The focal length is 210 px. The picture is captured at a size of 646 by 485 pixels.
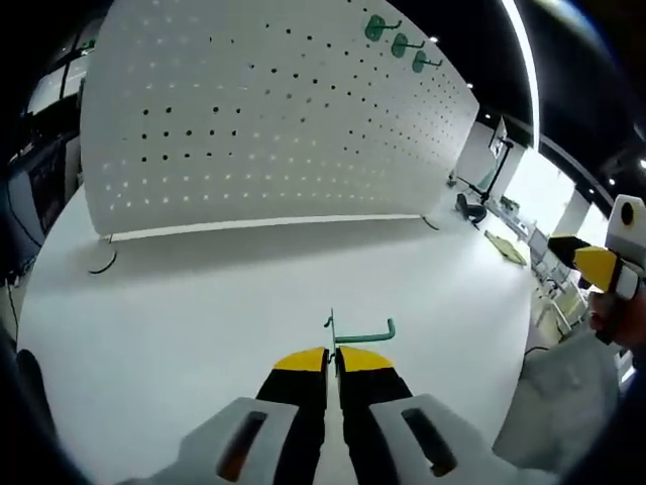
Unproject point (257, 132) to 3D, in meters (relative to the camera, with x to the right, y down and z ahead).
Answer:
(-0.079, -0.128, 0.205)

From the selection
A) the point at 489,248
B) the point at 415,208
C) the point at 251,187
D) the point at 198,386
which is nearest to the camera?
the point at 198,386

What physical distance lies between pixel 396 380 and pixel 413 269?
0.944 feet

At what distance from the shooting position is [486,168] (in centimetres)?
376.3

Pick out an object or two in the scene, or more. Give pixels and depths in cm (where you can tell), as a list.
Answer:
- mounting plate (273, 111): 19.6 cm
- white table (202, 303): 17.1 cm
- green hook (360, 337)

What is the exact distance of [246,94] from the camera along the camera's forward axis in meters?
0.168

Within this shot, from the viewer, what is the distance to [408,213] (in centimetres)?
50.0

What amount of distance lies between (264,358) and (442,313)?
24.3 cm

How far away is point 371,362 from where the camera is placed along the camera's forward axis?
0.084 m

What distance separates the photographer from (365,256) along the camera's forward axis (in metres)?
0.317

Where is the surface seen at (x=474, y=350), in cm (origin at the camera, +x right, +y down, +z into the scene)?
(20.7, 14.5, 22.2)

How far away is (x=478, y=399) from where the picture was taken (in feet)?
0.516

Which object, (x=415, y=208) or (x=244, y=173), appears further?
(x=415, y=208)

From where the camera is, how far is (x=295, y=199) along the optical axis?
299mm

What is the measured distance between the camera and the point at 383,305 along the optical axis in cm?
24.6

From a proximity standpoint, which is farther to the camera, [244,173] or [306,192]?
[306,192]

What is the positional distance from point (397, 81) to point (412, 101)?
0.053 metres

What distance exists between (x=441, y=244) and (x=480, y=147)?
535.4cm
